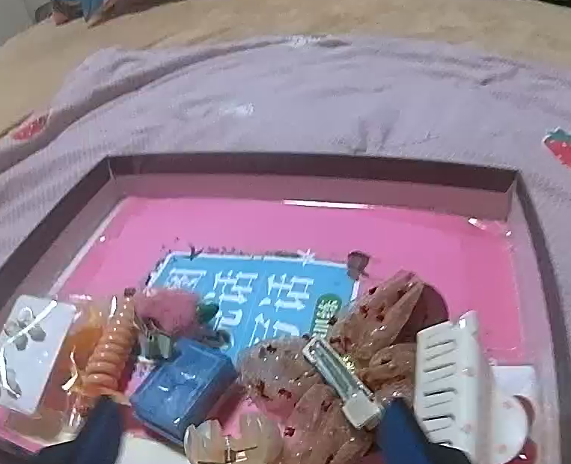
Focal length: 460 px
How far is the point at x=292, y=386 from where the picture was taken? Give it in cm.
18.0 centimetres

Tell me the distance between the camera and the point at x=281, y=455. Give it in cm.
15.8 centimetres

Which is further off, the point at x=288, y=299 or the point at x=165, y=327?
The point at x=288, y=299

